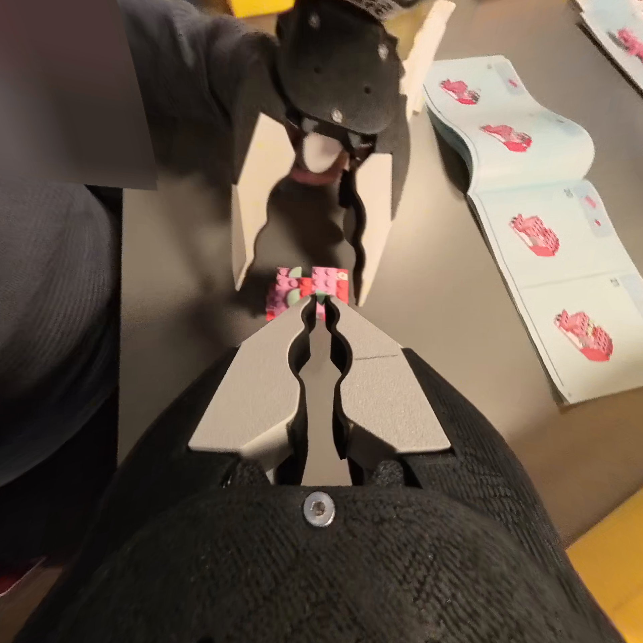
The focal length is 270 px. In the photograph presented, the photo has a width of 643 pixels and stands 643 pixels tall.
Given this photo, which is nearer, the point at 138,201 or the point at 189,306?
the point at 189,306

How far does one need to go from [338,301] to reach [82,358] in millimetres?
222

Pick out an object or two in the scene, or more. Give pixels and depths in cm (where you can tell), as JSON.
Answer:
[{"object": "model", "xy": [306, 288]}, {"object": "open instruction booklet", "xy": [522, 208], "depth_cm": 25.4}]

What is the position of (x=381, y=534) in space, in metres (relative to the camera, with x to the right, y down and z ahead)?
(0.010, 0.037, 0.047)

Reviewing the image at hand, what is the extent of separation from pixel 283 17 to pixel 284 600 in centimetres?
22.2

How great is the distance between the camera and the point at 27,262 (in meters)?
0.166

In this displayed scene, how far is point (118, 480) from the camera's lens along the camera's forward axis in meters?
0.058

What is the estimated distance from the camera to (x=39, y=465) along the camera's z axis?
9.58 inches

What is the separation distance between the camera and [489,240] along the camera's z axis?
0.796 ft

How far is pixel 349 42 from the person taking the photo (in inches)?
5.80

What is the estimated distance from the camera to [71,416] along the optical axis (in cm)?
23.5

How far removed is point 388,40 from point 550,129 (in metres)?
0.214

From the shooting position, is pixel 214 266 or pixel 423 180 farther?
pixel 423 180

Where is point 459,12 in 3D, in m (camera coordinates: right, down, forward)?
(0.178, -0.397, 0.347)

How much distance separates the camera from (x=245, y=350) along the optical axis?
9.5cm

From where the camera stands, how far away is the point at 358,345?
98 mm

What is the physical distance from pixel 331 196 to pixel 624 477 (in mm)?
310
